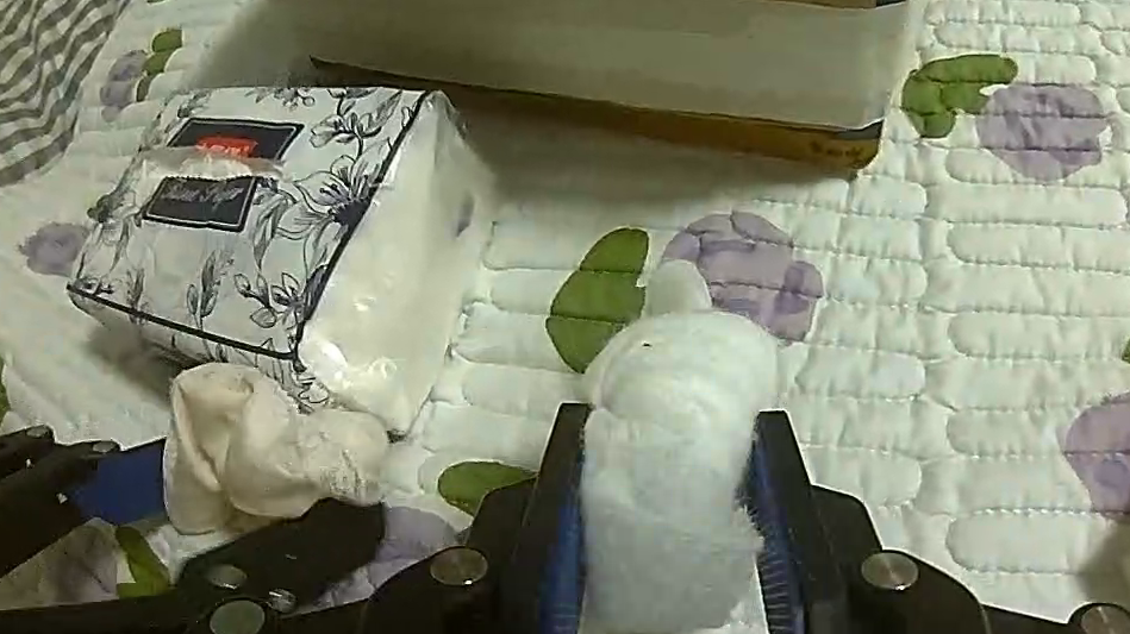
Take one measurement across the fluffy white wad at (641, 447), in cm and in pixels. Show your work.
Physical size ≈ 2.5 cm
Edges: (584, 441), (748, 459)
Size in the image = √((748 − 584)² + (459 − 441)²) = 165 px
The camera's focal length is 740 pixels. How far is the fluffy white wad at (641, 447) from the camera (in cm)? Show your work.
Depth = focal length × physical size ÷ size in the image = 740 × 2.5 ÷ 165 = 11.2 cm
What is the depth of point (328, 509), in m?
0.14
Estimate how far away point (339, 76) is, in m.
0.24
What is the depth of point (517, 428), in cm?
17.3
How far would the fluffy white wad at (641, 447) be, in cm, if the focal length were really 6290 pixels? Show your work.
Depth = focal length × physical size ÷ size in the image = 6290 × 2.5 ÷ 165 = 95.3 cm
